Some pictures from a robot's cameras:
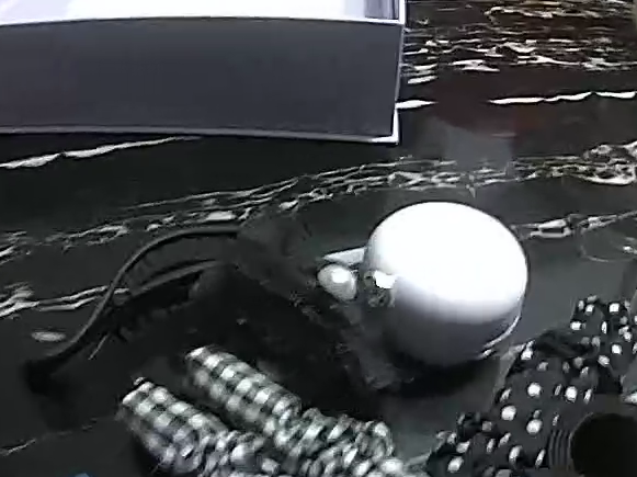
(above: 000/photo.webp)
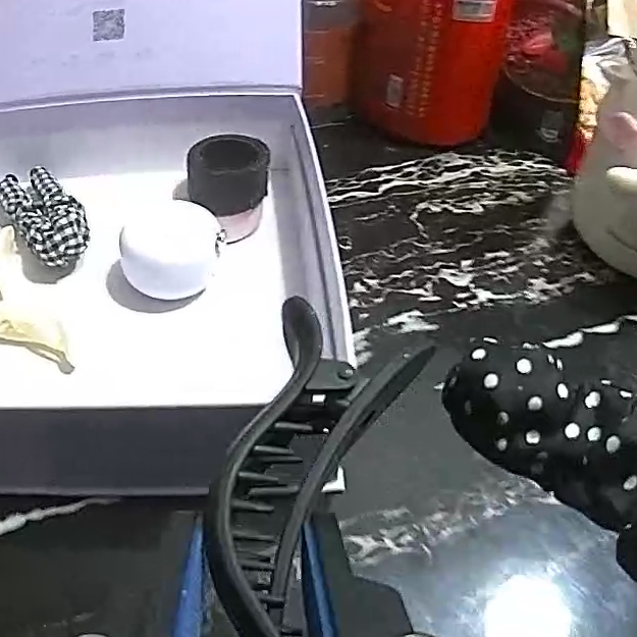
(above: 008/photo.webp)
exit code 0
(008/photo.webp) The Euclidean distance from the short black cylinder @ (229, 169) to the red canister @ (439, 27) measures 0.176 metres.
